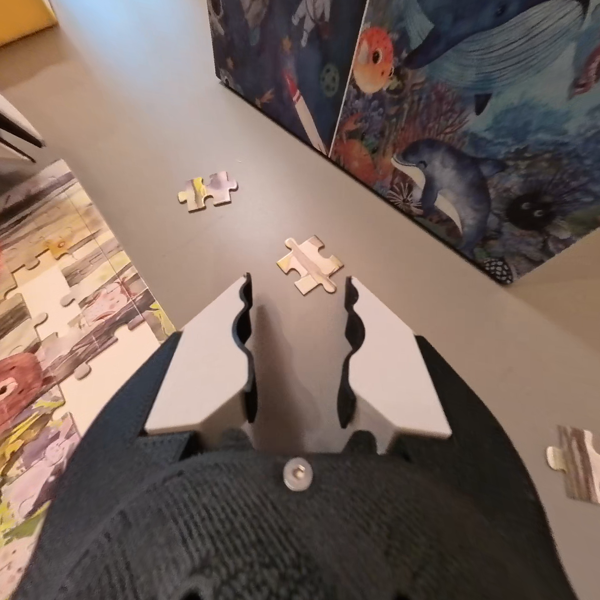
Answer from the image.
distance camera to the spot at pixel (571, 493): 120 mm
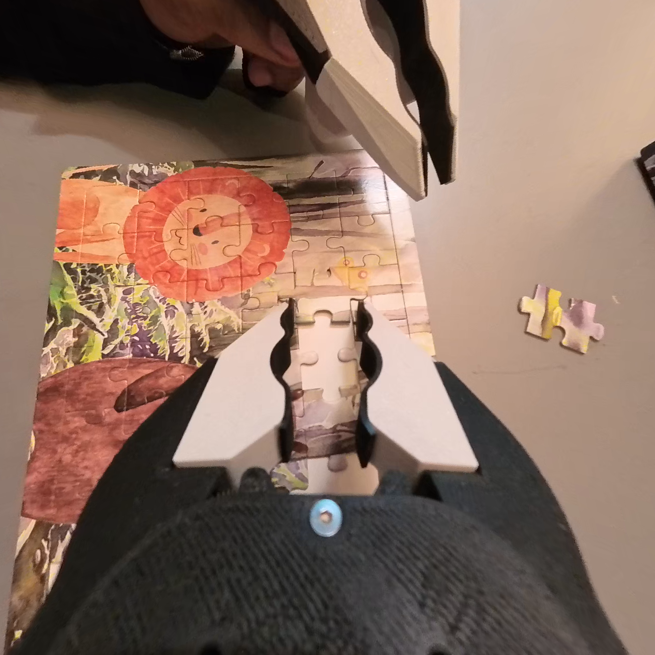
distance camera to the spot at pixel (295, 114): 189 mm
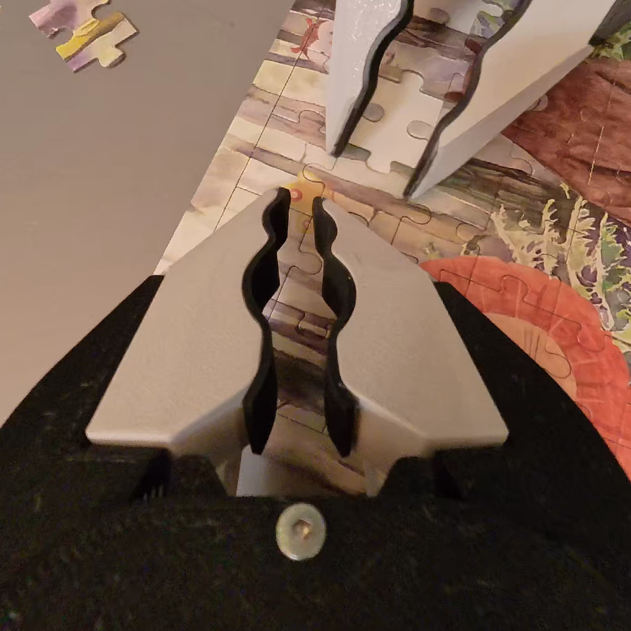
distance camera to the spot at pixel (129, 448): 67 mm
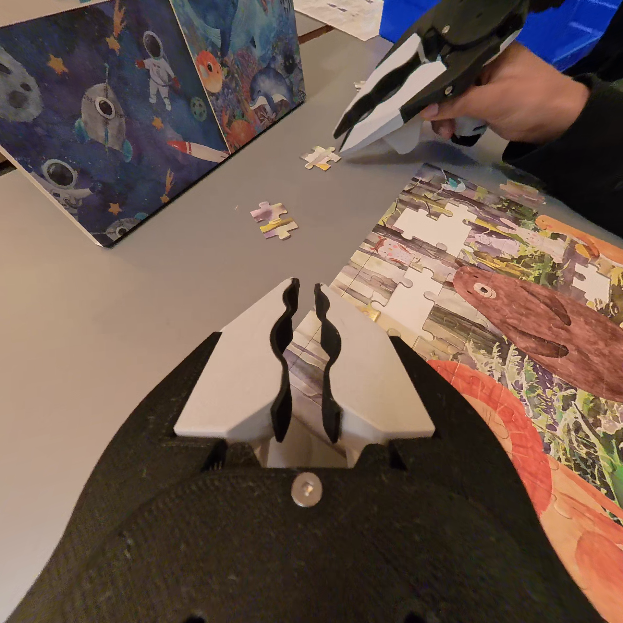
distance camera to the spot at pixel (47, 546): 122 mm
